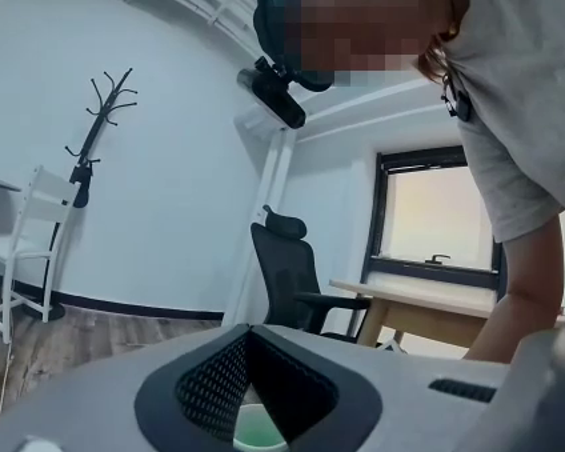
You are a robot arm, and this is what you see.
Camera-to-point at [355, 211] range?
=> approximately 1.38 m
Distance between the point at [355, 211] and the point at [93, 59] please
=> approximately 2.35 m
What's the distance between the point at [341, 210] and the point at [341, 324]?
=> approximately 0.80 m
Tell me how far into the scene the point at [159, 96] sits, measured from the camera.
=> approximately 1.34 m
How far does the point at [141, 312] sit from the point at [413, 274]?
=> approximately 2.05 m
